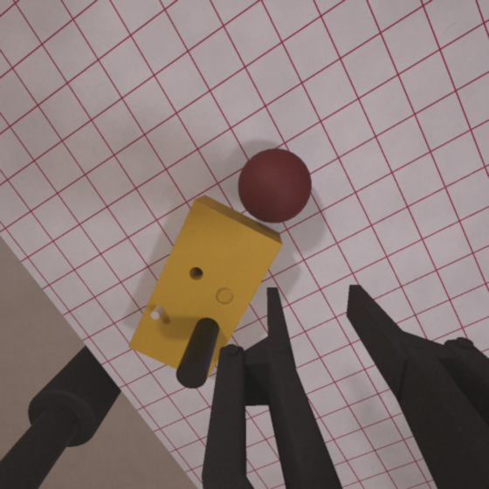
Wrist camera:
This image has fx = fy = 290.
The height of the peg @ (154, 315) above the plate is 1.3 cm.
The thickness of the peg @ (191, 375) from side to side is 2.4 cm.
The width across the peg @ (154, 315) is 0.8 cm.
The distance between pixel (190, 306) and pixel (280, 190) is 14.1 cm.
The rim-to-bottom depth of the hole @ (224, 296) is 0.3 cm.
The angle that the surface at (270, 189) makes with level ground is 8 degrees.
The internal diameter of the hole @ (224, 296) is 1.7 cm.
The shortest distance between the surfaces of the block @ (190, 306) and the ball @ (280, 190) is 0.8 cm.
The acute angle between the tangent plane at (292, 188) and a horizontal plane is 25 degrees.
